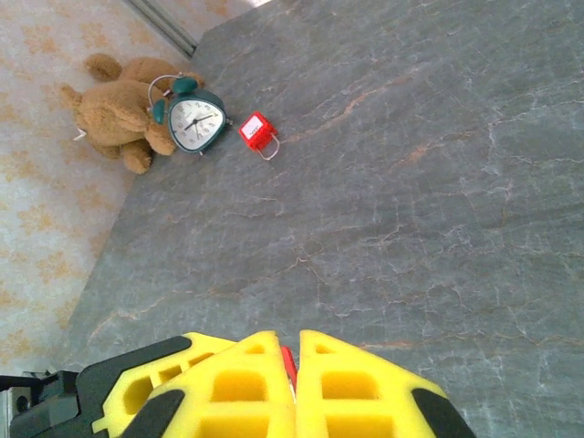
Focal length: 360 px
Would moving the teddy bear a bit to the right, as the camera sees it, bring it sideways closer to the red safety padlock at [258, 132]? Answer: Yes.
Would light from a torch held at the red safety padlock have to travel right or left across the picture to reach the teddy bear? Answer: Left.
